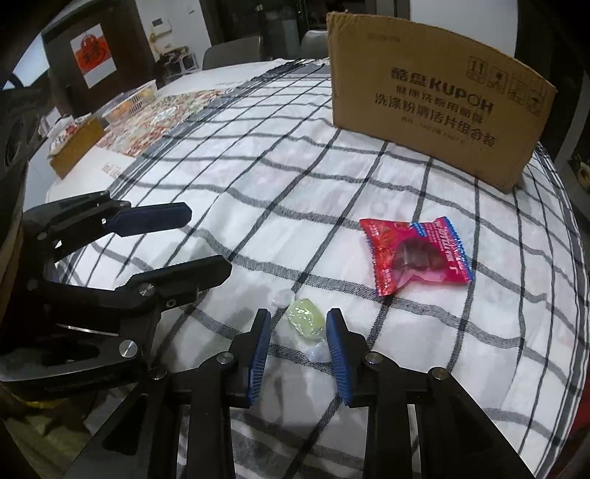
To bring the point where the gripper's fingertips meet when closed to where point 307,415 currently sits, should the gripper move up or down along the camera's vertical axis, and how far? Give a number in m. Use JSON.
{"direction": "down", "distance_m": 0.059}

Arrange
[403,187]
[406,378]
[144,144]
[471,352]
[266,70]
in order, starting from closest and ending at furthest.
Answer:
[406,378]
[471,352]
[403,187]
[144,144]
[266,70]

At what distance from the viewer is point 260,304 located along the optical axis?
150 millimetres

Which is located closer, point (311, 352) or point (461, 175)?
point (311, 352)

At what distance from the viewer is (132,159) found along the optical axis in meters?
0.313

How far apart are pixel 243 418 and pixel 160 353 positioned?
0.260ft

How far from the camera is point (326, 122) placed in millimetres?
257

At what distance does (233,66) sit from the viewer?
24.78 inches

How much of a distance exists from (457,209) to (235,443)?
0.836 ft

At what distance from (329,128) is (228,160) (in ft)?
0.424

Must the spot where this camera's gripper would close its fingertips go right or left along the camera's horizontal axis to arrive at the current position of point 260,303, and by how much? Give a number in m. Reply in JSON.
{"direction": "left", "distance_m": 0.027}

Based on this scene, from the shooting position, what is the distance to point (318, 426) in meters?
0.105

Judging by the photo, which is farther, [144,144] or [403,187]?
[144,144]

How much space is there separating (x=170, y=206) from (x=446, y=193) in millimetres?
234

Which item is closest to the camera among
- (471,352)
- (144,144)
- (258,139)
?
(471,352)

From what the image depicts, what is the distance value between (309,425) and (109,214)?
0.177 m

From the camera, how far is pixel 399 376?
0.217 feet

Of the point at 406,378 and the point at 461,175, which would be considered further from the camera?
the point at 461,175

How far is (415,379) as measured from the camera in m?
0.068

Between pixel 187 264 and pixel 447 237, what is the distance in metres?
0.166

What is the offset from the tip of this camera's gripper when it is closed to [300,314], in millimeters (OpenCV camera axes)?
(0, 0, 7)

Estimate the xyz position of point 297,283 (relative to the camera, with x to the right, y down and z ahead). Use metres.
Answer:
(-0.001, 0.020, 0.155)

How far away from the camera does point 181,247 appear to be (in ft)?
0.604

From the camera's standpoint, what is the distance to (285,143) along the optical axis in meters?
0.244

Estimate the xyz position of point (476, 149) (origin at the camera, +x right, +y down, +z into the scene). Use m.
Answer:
(0.184, -0.108, 0.162)

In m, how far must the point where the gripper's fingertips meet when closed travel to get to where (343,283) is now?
0.039

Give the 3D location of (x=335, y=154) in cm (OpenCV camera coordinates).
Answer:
(3.9, -10.6, 22.3)
